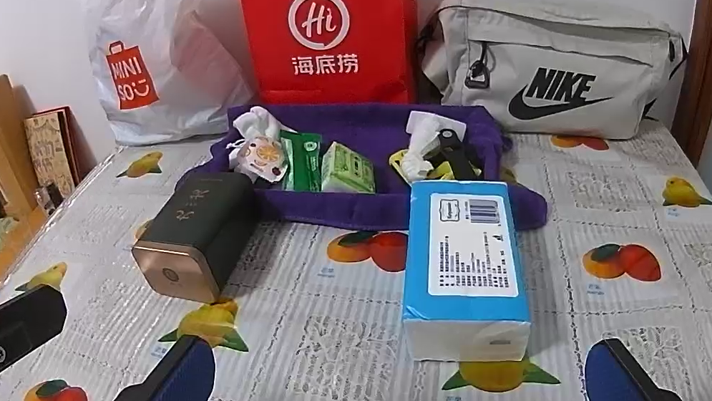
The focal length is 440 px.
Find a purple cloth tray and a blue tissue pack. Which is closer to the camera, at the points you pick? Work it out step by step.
Purple cloth tray: at (373, 132), depth ≈ 59.1 cm
Blue tissue pack: at (464, 293), depth ≈ 30.2 cm
Depths: 30.2 < 59.1
Closer: blue tissue pack
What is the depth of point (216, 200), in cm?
39.2
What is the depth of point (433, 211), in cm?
37.2
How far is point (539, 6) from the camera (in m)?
0.530
